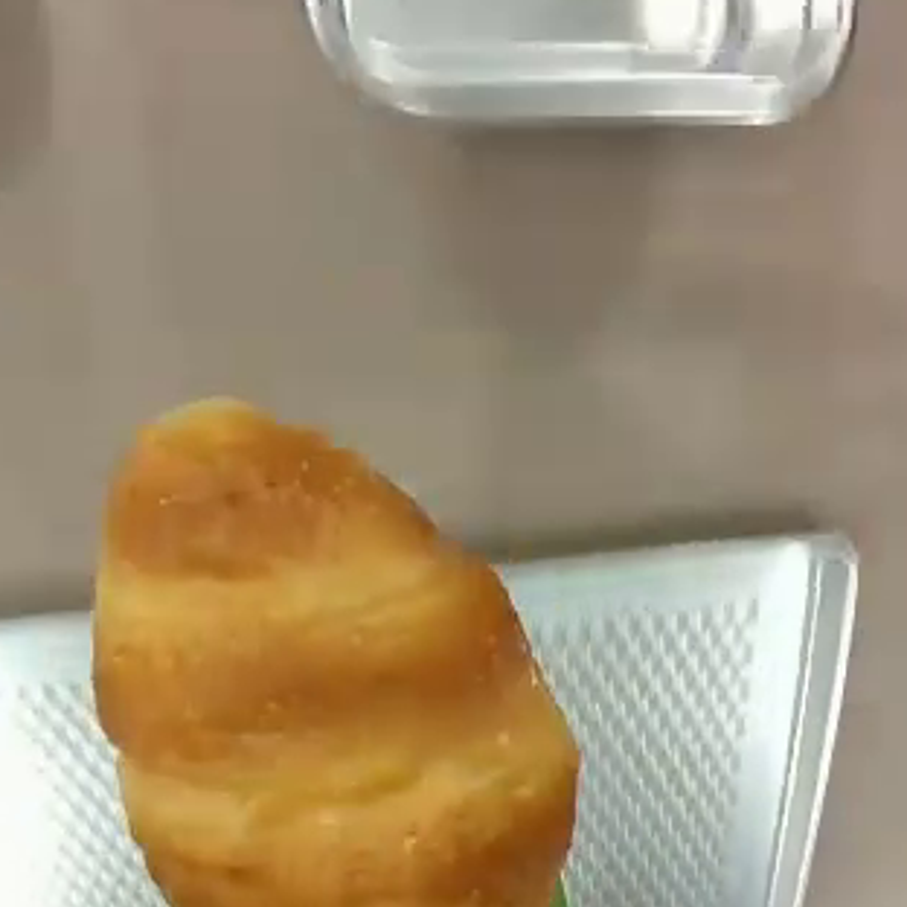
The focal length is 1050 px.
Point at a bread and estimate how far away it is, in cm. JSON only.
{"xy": [347, 754], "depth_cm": 9.7}
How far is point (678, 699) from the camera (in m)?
0.333
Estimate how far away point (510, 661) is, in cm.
10.8
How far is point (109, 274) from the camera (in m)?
0.262
